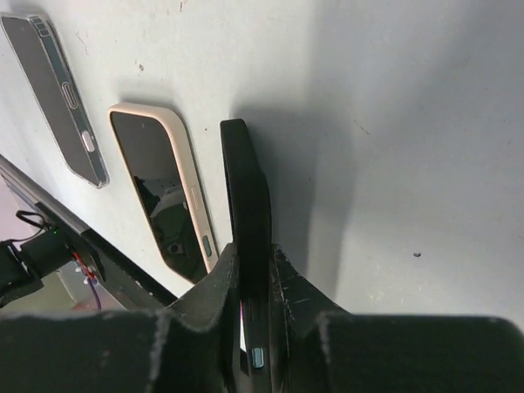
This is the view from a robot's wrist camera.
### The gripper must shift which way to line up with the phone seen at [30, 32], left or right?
Horizontally, the phone seen at [30, 32] is offset from the gripper to the left.

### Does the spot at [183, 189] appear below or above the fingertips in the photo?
In the photo, the spot at [183, 189] is above the fingertips.

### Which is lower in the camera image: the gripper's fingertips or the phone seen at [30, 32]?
In the camera image, the gripper's fingertips appear lower than the phone seen at [30, 32].

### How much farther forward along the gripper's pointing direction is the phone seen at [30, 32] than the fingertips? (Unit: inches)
In the pointing direction, the distance still to close between the jaws and the phone seen at [30, 32] is 7.1 inches.

